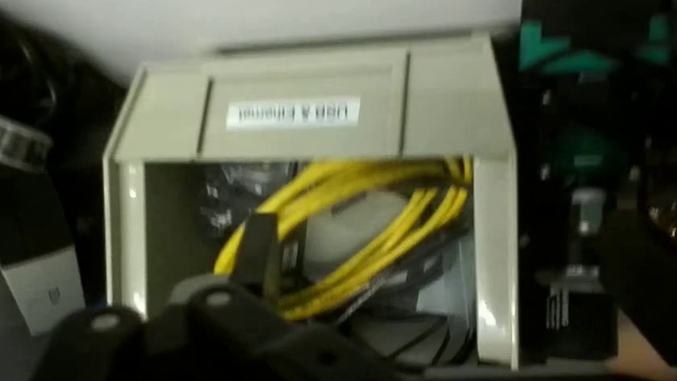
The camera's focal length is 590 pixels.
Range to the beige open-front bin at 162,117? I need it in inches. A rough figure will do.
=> 12 inches
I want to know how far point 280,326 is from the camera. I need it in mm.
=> 98 millimetres
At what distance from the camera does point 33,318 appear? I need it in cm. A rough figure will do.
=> 46 centimetres
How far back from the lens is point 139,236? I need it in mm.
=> 316 millimetres
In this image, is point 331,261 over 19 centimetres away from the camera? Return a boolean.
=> true
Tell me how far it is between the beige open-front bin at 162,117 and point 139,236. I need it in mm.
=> 64 millimetres
